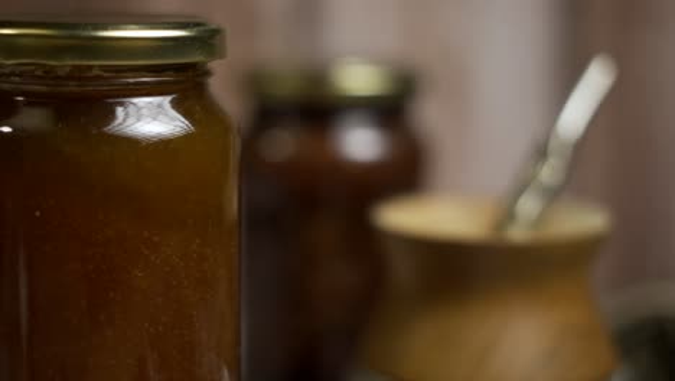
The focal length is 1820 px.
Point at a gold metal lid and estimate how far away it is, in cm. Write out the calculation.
Pixel: (333, 82)
Opposite edges: (251, 85), (413, 81)
Size in pixels = sqrt((413 - 251)^2 + (85 - 81)^2) = 162 px
Physical size: about 6.5 cm
Depth = focal length * physical size / size in pixels = 1820 * 6.5 / 162 = 73.0 cm
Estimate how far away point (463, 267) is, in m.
0.601
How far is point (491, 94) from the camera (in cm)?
84.5
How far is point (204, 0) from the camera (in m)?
0.797
